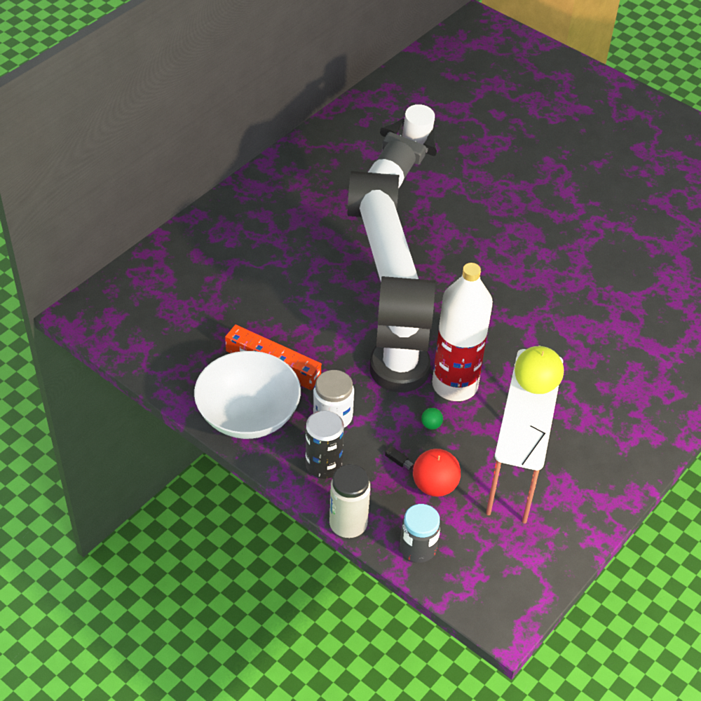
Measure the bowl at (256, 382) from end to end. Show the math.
True span ≈ 17.7 cm
Edges: (213, 426), (280, 359)
Apparent span = sqrt((280 - 213)^2 + (426 - 359)^2) = 95 px
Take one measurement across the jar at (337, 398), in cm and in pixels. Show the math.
True span ≈ 7.0 cm
Edges: (314, 397), (352, 399)
Apparent span = sqrt((352 - 314)^2 + (399 - 397)^2) = 38 px
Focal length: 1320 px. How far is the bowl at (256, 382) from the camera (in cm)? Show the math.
Distance from the camera = focal length * true span / apparent span = 1320 * 17.7 / 95 = 245.9 cm
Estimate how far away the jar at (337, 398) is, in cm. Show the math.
Distance from the camera = focal length * true span / apparent span = 1320 * 7.0 / 38 = 243.2 cm
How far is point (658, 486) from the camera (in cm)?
237.0
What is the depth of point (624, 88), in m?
3.11
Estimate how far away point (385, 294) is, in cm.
228.5
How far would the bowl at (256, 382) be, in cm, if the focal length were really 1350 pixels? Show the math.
Distance from the camera = focal length * true span / apparent span = 1350 * 17.7 / 95 = 251.5 cm
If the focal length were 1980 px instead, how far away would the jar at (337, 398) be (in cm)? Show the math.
Distance from the camera = focal length * true span / apparent span = 1980 * 7.0 / 38 = 364.7 cm
